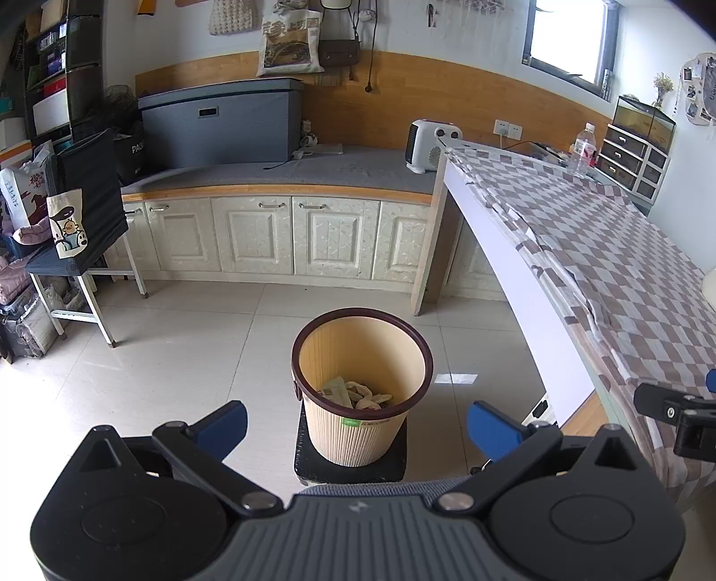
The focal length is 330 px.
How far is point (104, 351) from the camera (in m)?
1.16
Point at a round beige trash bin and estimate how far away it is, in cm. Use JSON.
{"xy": [371, 347], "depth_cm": 73.0}
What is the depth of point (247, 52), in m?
1.23
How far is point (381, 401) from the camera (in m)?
0.76
